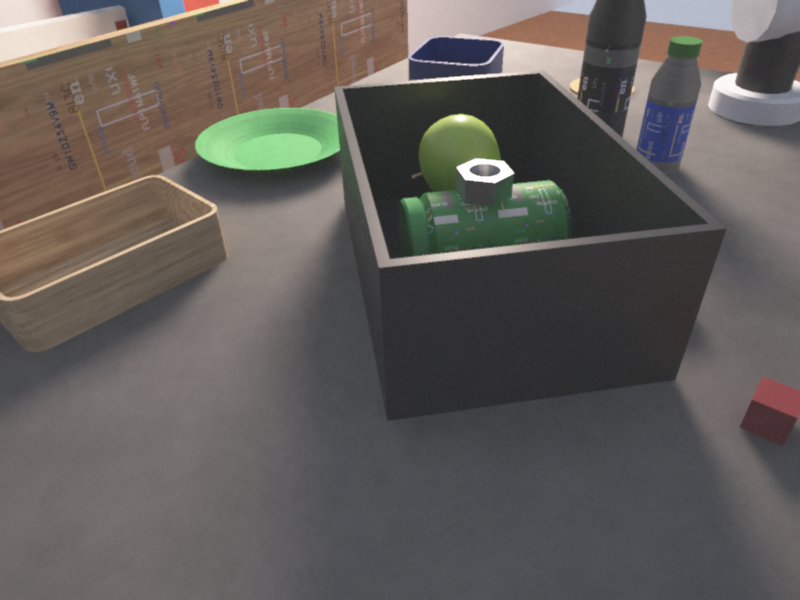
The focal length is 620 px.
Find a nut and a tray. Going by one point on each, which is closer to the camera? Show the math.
Nut: pixel (484, 186), depth ≈ 46.5 cm
Tray: pixel (96, 240), depth ≈ 57.6 cm
Compare the depths: 46.5 < 57.6
Answer: nut
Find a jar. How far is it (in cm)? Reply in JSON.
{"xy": [481, 223], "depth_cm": 47.8}
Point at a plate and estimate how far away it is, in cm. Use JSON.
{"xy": [271, 140], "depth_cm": 76.6}
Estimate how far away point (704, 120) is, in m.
0.793
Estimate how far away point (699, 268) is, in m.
0.368
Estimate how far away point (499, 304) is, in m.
0.360
